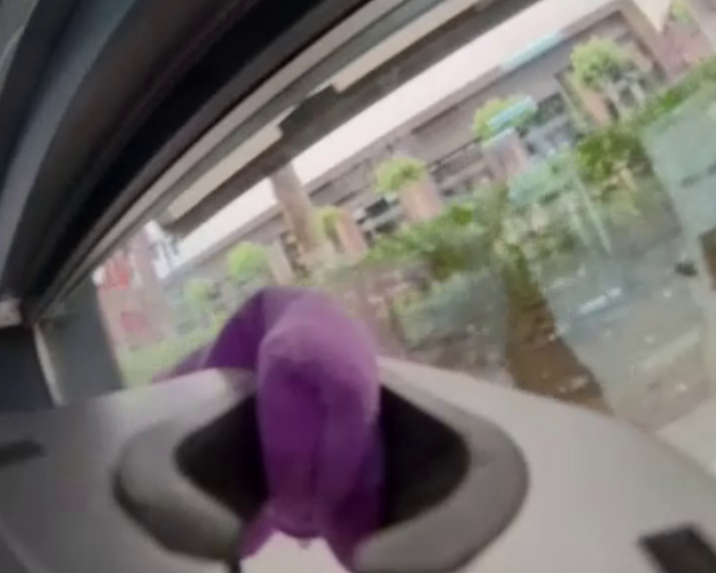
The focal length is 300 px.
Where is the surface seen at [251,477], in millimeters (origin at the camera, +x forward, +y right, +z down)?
(90, -32, 63)

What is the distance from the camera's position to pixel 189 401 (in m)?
0.073

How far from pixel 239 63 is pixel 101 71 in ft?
0.177

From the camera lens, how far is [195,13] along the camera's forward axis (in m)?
0.064

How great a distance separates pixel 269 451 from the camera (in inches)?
3.55

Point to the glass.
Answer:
[614, 191]

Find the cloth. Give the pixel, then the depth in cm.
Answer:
(315, 411), 8.8 cm

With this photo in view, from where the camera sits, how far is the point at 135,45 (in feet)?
0.210

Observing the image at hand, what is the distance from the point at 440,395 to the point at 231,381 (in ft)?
0.201

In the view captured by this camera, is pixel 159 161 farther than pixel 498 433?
Yes

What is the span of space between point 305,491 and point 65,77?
0.589 ft

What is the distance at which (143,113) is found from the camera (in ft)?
0.307

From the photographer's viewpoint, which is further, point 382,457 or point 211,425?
point 382,457

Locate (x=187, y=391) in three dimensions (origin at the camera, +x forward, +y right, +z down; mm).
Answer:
(78, -46, 31)

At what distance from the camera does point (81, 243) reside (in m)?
0.165

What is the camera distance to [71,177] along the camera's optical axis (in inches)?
4.19

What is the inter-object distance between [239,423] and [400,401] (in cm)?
4.6

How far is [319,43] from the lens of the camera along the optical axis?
0.094 m
